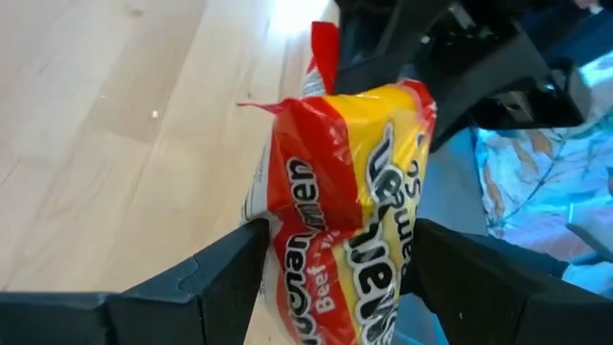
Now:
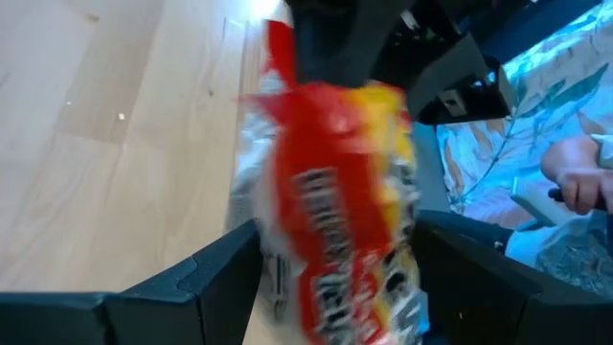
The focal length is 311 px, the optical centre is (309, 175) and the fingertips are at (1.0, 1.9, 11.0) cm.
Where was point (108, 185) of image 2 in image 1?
[135, 186]
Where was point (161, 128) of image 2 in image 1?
[195, 129]
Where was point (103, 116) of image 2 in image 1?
[136, 113]
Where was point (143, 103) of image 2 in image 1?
[178, 101]
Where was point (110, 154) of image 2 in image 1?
[140, 154]
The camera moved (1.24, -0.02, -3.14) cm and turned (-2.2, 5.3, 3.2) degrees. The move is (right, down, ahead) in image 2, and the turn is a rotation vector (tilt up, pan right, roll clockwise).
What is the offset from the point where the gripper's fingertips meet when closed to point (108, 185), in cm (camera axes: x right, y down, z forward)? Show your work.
Same point in image 1: (135, 186)
Lens distortion: small
Corrected for the turn = (135, 186) rotated by (2.2, -5.3, -3.2) degrees = (96, 185)
Parallax in x = 96 − 108 = -12 px
Pixels from centre = 96 − 309 = -213 px
Depth = (focal length × move right − pixels from centre × move ahead) ÷ parallax = (311 × 1.24 − (-213) × (-3.14)) ÷ (-12) = (385.64 − 668.82) ÷ (-12) = -283.18 ÷ (-12) = 23.6 cm
Right of the camera ≈ -15.4 cm
Down from the camera ≈ 0.7 cm
Offset = (right, down, depth) − fingertips = (-15.4, 0.7, 23.6) − (1.0, 1.9, 11.0) = (-16.4, -1.2, 12.6) cm
Is that point where the fingertips would close? no
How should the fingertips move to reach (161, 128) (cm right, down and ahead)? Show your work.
Same point in image 1: (195, 129)
Lens distortion: small
Corrected for the turn = (195, 129) rotated by (2.2, -5.3, -3.2) degrees = (157, 122)
Parallax in y = 122 − 128 = -6 px, too small to triangulate
Estimated depth ≈ 28.3 cm
Right of the camera = (x − centre x) × depth ÷ focal length = (161 − 309) × 28.3 ÷ 311 = -13.5 cm
Down from the camera = (y − centre y) × depth ÷ focal length = (128 − 175) × 28.3 ÷ 311 = -4.3 cm
Offset = (right, down, depth) − fingertips = (-13.5, -4.3, 28.3) − (1.0, 1.9, 11.0) = (-14.5, -6.2, 17.3) cm
Is that point where the fingertips would close? no
